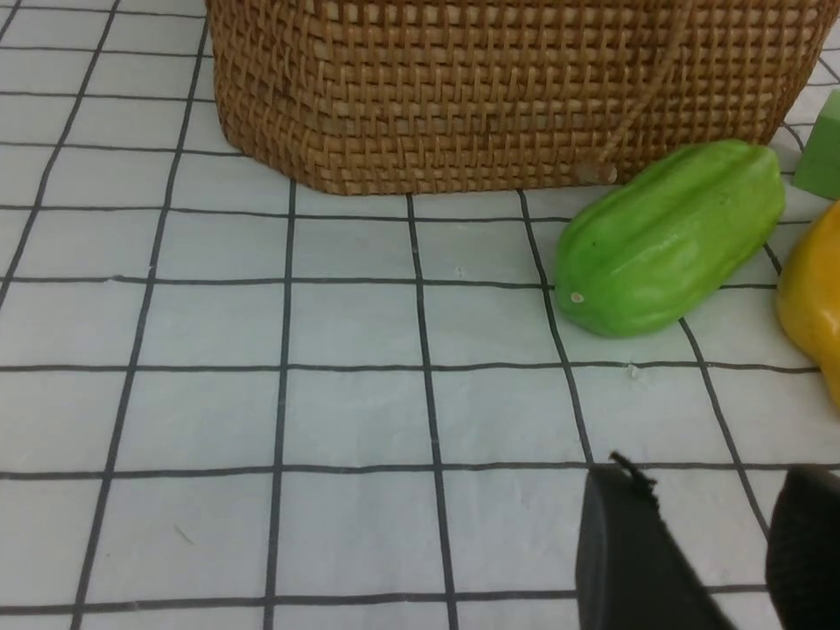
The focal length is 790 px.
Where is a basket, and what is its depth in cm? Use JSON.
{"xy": [391, 97], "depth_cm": 29.8}
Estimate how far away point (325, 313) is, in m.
0.279
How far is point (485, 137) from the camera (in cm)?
31.8
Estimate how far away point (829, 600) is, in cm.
10.4
